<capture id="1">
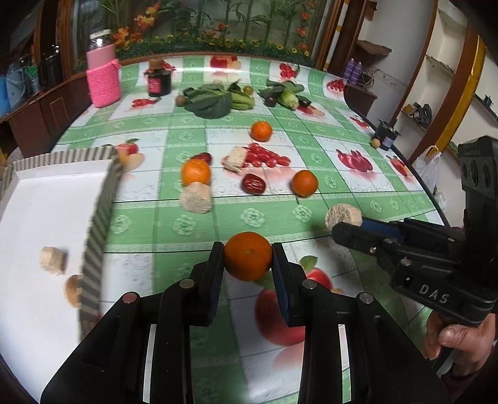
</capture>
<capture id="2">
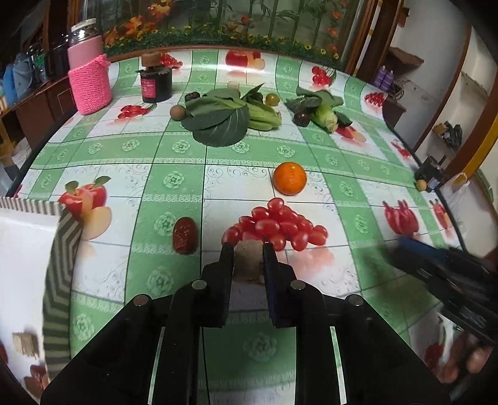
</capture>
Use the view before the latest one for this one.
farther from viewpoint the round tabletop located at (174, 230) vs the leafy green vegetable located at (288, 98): leafy green vegetable
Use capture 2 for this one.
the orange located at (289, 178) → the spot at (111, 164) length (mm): 195
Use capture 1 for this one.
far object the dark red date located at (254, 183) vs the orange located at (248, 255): dark red date
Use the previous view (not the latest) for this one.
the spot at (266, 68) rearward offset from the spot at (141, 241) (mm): 319
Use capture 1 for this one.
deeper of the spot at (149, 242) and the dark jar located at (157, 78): dark jar located at (157, 78)
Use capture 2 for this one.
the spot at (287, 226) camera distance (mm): 167
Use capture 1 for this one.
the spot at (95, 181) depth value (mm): 178
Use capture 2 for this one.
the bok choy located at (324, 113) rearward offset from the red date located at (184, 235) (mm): 145
